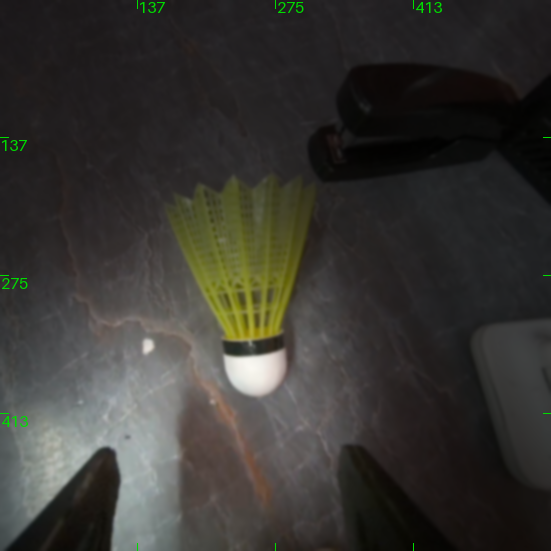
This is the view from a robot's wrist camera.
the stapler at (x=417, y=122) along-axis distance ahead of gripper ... 10.5 cm
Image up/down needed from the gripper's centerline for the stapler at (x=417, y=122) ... up
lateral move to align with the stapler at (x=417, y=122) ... 8.7 cm right
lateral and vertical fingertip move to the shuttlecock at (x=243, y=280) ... 0.5 cm right / 3.6 cm up
